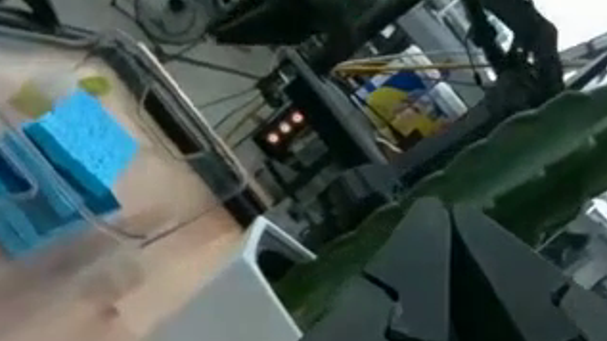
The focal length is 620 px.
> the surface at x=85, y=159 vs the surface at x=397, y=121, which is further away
The surface at x=397, y=121
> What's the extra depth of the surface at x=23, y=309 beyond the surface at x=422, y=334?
33.3 cm
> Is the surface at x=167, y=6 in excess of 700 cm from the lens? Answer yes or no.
No
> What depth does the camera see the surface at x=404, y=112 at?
131.2 cm
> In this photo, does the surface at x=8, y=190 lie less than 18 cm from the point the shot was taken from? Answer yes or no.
No
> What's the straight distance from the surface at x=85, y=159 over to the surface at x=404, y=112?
95.9 cm
